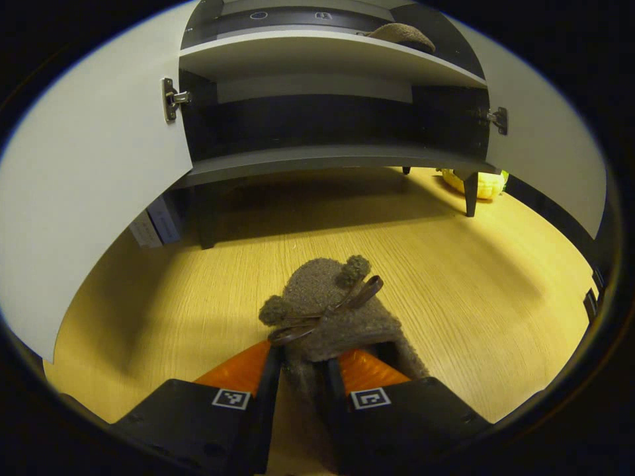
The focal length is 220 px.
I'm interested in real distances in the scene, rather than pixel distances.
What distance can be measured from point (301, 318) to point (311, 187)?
0.348m

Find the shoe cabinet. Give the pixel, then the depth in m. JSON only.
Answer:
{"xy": [335, 158], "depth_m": 0.195}

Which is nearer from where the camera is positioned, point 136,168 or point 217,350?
point 136,168

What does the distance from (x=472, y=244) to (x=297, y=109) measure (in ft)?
1.447

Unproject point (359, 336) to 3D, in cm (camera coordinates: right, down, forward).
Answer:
(2.5, 6.5, 10.9)

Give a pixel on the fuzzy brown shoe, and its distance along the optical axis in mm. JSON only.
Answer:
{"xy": [335, 311], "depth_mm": 124}

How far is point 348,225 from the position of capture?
307 millimetres

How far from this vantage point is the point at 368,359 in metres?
0.100

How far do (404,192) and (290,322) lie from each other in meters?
0.384

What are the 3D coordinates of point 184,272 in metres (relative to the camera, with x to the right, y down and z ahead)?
(-0.167, 0.050, 0.227)

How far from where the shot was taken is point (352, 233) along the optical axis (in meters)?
0.289

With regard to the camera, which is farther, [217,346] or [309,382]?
[217,346]

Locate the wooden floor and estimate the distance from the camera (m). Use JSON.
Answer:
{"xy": [473, 277], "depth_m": 0.209}

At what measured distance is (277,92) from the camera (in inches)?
13.55

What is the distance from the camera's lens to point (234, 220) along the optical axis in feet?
1.058

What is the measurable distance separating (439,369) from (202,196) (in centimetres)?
32.9

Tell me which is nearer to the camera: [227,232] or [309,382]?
[309,382]

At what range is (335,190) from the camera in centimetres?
41.2

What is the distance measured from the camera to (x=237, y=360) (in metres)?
0.098

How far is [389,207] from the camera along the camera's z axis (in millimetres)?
350
